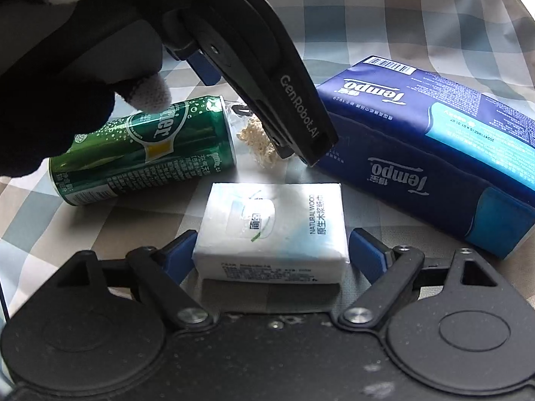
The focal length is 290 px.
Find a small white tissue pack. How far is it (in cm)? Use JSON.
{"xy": [270, 230], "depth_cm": 11.6}
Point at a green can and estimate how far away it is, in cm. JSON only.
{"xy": [144, 150], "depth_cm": 16.7}
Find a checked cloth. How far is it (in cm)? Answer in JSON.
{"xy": [402, 2], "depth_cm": 35.0}
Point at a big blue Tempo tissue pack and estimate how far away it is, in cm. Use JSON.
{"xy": [440, 150], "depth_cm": 12.8}
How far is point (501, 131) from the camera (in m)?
0.13
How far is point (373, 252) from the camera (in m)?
0.10
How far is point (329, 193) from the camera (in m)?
0.13
